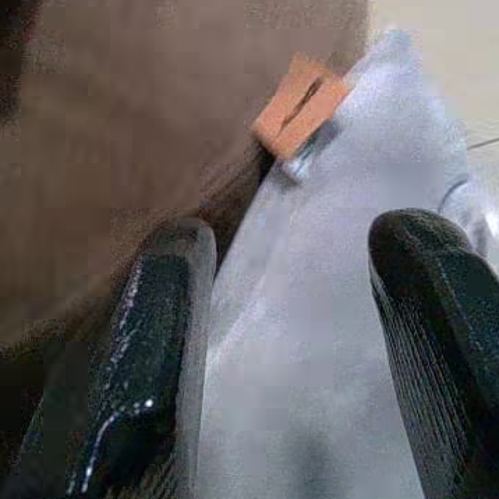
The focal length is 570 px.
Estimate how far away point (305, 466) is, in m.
0.217
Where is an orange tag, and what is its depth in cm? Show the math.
Pixel: (300, 108)
Edges: (269, 151), (327, 67)
Apparent size = √((327 - 269)² + (151 - 67)²) = 102 px
Physical size ≈ 4.8 cm
Distance = focal length · physical size / apparent size = 570 · 4.8 / 102 = 26.8 cm
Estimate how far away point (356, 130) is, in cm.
26.8
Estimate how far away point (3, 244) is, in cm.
24.7
